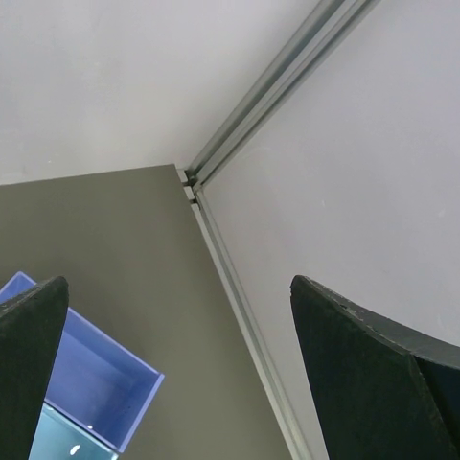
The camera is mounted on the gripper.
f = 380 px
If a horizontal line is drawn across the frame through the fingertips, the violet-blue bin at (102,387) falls below it.
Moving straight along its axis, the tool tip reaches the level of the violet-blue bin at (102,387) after 1.9 inches.
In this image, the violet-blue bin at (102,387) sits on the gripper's left.
